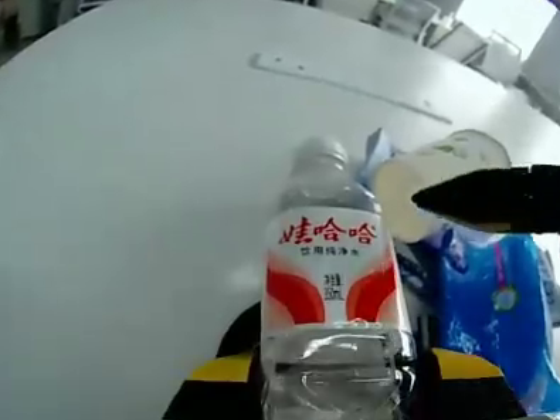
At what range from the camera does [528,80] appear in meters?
1.67

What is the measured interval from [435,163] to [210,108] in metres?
0.20

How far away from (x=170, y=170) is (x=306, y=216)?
130mm

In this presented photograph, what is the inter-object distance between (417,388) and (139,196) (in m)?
0.18

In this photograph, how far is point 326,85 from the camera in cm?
35.0

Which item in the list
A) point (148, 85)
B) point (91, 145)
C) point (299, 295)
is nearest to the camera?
point (299, 295)

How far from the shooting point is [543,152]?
47.9 cm

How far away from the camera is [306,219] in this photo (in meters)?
0.11

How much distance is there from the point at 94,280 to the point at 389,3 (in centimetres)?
333.9

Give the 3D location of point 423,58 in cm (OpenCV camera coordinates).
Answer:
(35.4, -40.4, 65.0)

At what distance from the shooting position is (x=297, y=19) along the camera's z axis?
59.2 centimetres

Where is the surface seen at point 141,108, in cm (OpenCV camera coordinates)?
(-13.2, -9.3, 24.7)

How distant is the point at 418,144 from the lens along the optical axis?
1.002 ft

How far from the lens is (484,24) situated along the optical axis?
259.3 centimetres

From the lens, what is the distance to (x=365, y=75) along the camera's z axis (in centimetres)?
41.4

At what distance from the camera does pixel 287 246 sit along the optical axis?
0.11m

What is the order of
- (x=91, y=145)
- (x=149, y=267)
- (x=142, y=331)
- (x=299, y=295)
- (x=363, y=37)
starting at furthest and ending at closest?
(x=363, y=37) → (x=91, y=145) → (x=149, y=267) → (x=142, y=331) → (x=299, y=295)

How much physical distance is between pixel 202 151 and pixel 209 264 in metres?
0.10

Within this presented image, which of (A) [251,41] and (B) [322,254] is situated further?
(A) [251,41]

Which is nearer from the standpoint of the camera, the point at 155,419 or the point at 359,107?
the point at 155,419

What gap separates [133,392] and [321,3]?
314.9cm

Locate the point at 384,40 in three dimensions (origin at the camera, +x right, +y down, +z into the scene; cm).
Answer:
(25.5, -45.4, 67.0)
